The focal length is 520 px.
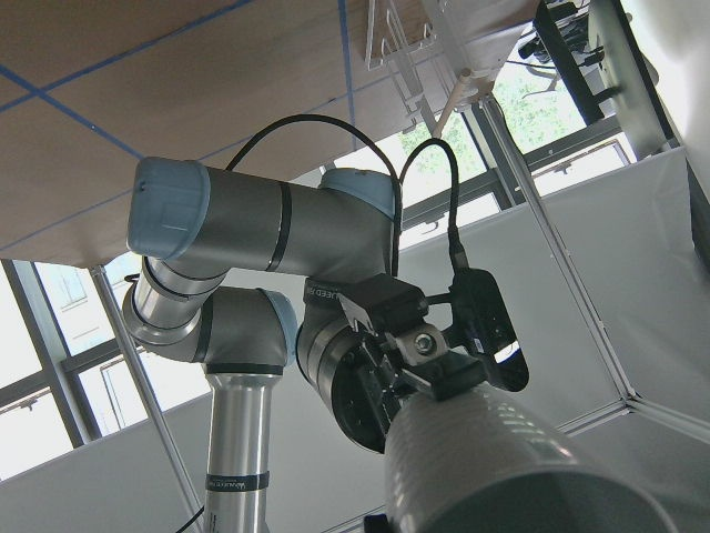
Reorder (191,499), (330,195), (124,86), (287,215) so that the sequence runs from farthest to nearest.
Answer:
1. (191,499)
2. (124,86)
3. (330,195)
4. (287,215)

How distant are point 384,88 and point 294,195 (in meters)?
0.741

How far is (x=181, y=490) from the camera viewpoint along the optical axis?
1347 mm

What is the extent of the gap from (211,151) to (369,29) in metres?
0.393

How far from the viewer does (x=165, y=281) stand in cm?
43.7

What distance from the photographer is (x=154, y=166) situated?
36.0cm

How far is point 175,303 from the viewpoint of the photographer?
1.527 ft

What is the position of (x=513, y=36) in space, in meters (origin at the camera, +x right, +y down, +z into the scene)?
(0.335, -0.496, 1.096)

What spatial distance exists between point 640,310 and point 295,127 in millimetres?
2310

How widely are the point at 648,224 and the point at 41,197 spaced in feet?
8.875

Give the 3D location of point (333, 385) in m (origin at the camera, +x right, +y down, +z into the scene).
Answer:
(-0.017, 0.089, 0.393)

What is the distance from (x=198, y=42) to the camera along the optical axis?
2.168ft

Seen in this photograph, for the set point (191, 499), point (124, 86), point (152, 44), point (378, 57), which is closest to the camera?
point (152, 44)

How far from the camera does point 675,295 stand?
8.768 feet

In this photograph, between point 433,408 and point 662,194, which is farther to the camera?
point 662,194

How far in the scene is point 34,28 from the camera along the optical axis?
1.712ft

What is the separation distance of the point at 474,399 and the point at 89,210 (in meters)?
1.038

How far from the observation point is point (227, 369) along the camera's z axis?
58.1 cm

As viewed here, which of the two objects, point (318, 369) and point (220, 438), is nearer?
point (318, 369)

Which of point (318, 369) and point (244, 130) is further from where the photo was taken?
point (244, 130)

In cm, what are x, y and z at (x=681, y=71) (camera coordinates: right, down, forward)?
(151.7, -92.0, 238.7)

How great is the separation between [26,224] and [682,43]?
103.78 inches

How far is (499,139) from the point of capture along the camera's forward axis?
1383mm
